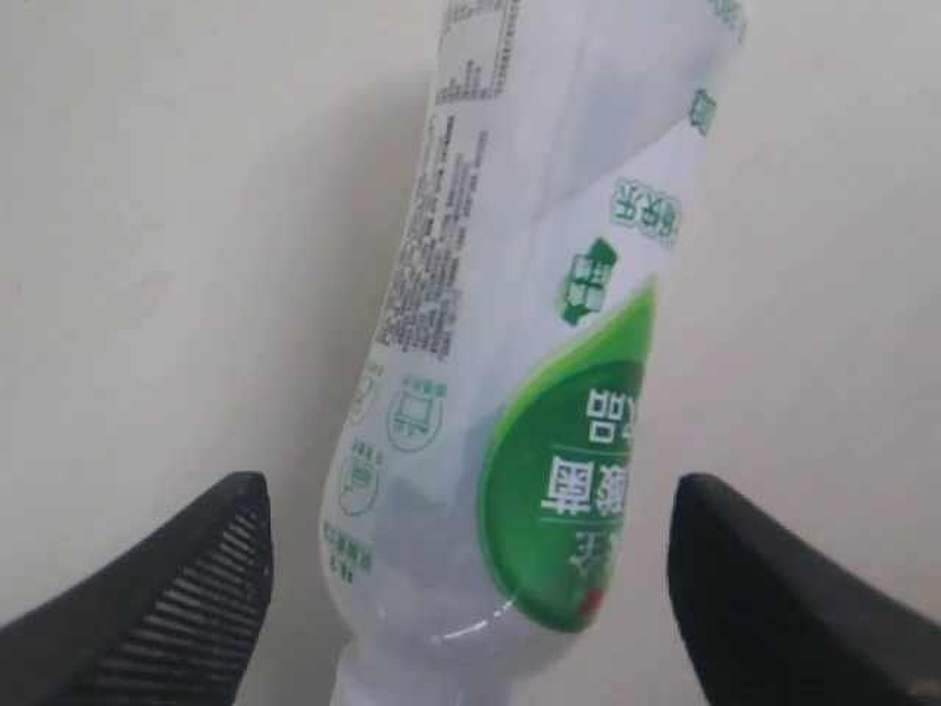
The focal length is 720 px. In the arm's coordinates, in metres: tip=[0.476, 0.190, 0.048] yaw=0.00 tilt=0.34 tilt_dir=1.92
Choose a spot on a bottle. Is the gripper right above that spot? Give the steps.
Bottle: at (515, 369)
Where the gripper would land: (480, 516)
Offset right in the picture ≈ 0.006 m
Offset up in the picture ≈ 0.026 m
Picture right, in the arm's axes = (cos(yaw), sin(yaw)) = (cos(0.00), sin(0.00)) = (1.000, 0.000)
Picture up, in the arm's axes = (-sin(yaw), cos(yaw)) = (0.000, 1.000)
Move = offset right · picture right + offset up · picture up = 0.006 · (1.000, 0.000) + 0.026 · (0.000, 1.000) = (0.006, 0.026) m
Target = tip + move = (0.476, 0.190) + (0.006, 0.026) = (0.482, 0.216) m
Length of the move = √(0.006² + 0.026²) = 0.027 m
Lined up (within 0.02 m)? 0.027 ≥ 0.02, so no
